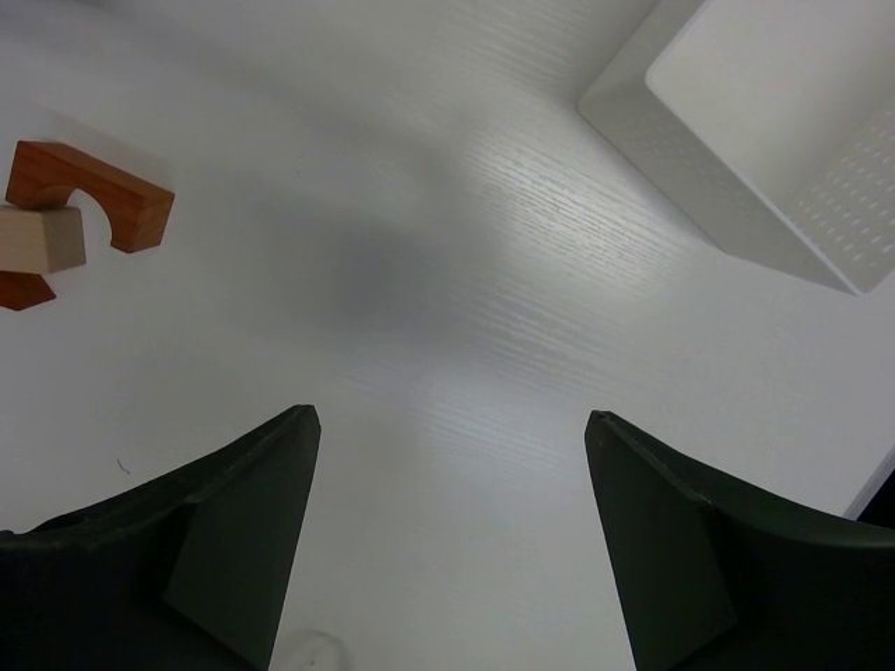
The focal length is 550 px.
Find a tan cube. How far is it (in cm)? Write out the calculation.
Pixel: (42, 243)
Edge pixels: (43, 211), (43, 273)
Apparent size = 273 − 211 = 62 px
Real size ≈ 2.9 cm
Depth = focal length × real size / apparent size = 550 × 2.9 / 62 = 25.7 cm
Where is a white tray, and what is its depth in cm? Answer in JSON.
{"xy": [753, 105], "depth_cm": 27.2}
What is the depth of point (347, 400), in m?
0.318
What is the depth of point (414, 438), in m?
0.327
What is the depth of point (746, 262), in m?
0.299
